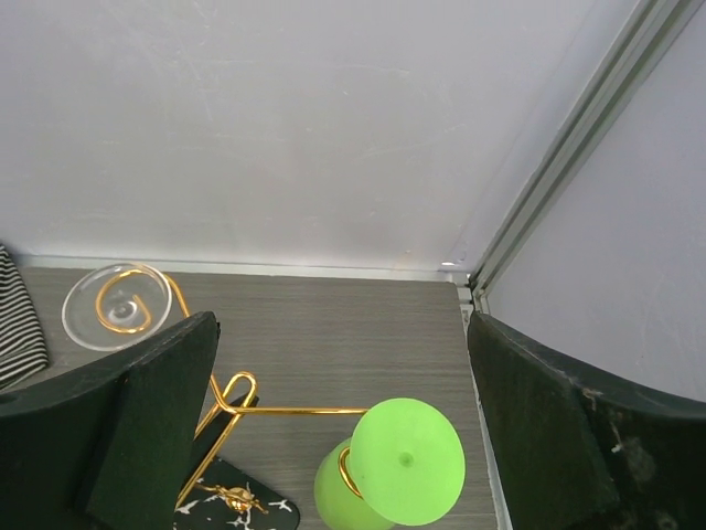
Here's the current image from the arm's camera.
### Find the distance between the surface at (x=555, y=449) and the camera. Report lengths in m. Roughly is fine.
About 0.09 m from the camera.

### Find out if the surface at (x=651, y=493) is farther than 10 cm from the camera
No

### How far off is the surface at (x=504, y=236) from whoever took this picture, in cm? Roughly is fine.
It's about 61 cm away.

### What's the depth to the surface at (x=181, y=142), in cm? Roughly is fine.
It's about 48 cm away.

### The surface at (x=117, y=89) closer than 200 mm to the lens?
No

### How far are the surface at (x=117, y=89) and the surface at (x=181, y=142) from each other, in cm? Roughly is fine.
I get 8 cm.

